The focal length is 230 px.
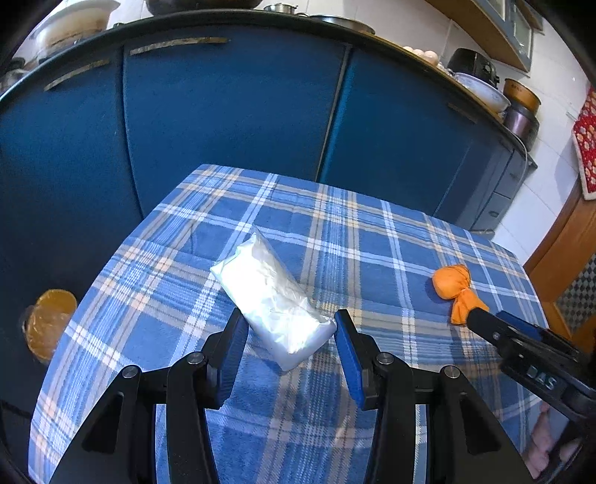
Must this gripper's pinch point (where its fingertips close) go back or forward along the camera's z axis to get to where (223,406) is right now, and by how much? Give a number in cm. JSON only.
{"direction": "back", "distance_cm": 2.7}

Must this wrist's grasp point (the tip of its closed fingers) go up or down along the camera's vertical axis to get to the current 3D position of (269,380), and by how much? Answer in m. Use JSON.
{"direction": "down", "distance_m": 0.039}

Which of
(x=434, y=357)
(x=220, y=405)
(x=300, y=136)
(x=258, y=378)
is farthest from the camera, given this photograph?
(x=300, y=136)

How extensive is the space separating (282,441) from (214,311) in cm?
9.4

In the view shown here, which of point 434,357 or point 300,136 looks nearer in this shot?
point 434,357

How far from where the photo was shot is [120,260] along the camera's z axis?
15.9 cm

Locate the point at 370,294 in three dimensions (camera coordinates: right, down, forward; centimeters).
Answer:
(6.2, 3.2, 17.6)

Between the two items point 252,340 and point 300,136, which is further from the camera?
point 300,136

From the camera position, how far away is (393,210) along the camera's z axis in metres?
0.277

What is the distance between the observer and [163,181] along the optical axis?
0.371 meters

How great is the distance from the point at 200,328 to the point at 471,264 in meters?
0.306

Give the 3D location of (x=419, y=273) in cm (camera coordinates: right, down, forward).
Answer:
(12.5, 1.9, 20.2)

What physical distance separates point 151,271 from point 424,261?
0.259 meters

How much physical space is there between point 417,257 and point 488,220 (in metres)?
1.081

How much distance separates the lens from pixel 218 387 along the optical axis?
0.066 m

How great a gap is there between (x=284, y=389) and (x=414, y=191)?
0.630 metres

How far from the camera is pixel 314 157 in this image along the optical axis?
43.0 centimetres

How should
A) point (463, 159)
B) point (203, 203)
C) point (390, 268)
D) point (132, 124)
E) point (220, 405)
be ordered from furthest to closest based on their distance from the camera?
point (463, 159) → point (132, 124) → point (203, 203) → point (390, 268) → point (220, 405)

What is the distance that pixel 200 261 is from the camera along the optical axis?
0.174 meters

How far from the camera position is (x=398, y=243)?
230 mm

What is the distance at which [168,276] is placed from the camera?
158 millimetres

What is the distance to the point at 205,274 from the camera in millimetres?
166

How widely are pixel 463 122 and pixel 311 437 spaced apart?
72.6 centimetres

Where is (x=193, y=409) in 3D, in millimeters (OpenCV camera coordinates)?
(-29, 45, 51)

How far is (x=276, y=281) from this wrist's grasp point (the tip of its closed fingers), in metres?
0.029

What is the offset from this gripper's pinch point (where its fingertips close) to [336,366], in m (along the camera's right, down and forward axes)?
(0.028, 0.036, 0.001)

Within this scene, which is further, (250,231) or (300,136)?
(300,136)
